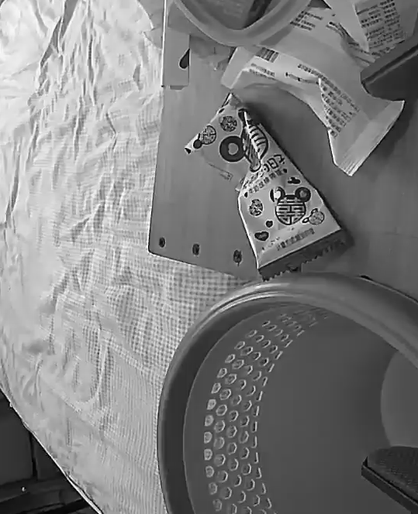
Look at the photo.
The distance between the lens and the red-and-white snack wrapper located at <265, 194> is 0.262 m.
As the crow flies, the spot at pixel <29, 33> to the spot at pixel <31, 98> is 0.214 m.
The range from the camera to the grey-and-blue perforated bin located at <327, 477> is 0.394 m.
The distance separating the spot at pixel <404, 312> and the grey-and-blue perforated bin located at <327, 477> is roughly 0.266 m.
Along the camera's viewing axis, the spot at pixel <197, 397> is 0.338 m out.
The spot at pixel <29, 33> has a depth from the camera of 0.970 m.
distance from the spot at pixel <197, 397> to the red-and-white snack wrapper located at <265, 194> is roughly 0.162 m
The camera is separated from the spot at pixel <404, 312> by 0.197 m.
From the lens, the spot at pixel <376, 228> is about 0.229 m away.
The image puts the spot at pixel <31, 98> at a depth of 0.898 m.
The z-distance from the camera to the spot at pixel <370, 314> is 0.205 m.
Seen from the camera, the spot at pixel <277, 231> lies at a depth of 0.257 m.
